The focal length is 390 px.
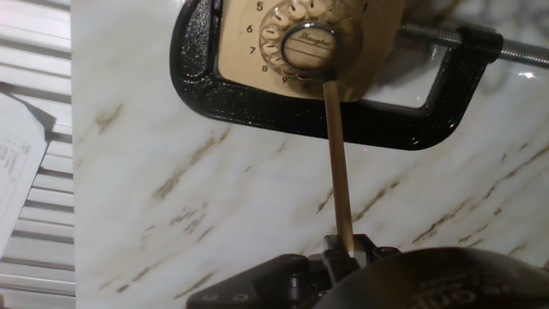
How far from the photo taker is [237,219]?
46.3 centimetres

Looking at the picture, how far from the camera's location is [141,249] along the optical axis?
0.476 metres

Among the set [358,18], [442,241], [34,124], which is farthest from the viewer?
[442,241]

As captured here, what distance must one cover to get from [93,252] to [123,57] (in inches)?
9.78

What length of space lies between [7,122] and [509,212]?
22.57 inches

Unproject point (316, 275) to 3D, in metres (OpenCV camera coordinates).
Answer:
(0.012, 0.041, 0.133)

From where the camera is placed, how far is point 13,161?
41.2 cm

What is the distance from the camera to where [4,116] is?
387 mm

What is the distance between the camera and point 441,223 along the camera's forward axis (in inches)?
19.03

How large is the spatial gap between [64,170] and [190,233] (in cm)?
15.5

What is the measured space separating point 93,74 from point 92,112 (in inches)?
1.57

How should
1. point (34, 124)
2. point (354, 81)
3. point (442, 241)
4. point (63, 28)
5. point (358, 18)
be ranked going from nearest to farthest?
point (358, 18), point (354, 81), point (63, 28), point (34, 124), point (442, 241)

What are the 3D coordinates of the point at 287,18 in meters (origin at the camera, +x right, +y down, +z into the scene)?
(0.005, -0.098, 0.277)

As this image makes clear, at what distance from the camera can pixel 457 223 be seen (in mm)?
485

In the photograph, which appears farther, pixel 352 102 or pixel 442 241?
pixel 442 241

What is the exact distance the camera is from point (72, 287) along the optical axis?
501 millimetres

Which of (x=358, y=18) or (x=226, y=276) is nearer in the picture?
(x=358, y=18)

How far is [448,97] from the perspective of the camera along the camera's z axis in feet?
1.282

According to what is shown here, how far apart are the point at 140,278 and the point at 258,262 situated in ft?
0.501

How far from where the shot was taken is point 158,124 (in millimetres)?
403

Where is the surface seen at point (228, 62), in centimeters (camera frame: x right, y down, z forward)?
(-4.3, -7.9, 32.6)

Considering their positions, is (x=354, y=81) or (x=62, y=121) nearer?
(x=354, y=81)

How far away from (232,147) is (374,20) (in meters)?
0.204
